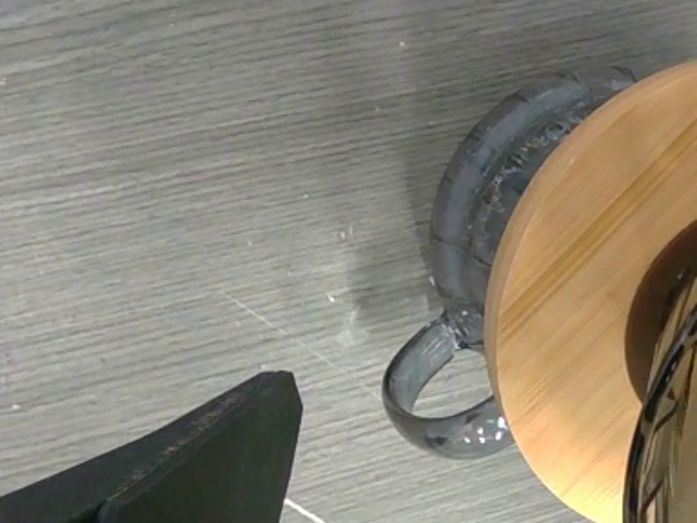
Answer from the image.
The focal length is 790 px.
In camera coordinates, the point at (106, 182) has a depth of 25.5 cm.
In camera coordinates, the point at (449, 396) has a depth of 28.7 cm.
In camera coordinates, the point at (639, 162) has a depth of 15.4 cm.
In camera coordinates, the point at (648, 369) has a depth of 16.9 cm.
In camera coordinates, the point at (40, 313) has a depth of 26.6 cm.
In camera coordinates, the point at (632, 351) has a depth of 16.7 cm.
